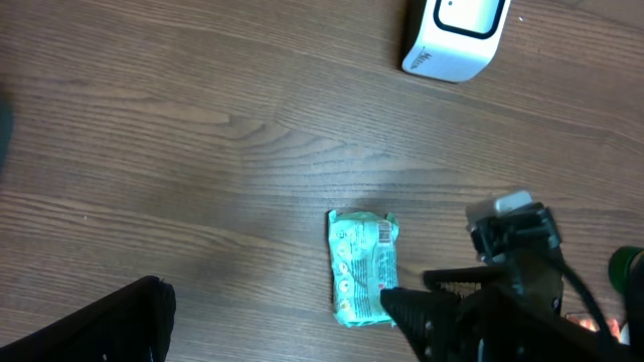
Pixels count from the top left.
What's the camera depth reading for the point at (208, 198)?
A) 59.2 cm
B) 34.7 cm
B
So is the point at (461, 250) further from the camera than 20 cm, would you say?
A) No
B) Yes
B
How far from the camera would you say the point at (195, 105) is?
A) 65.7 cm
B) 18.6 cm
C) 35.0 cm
C
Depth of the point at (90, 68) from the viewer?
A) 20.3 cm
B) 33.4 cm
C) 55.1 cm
B
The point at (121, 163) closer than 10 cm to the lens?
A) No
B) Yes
A
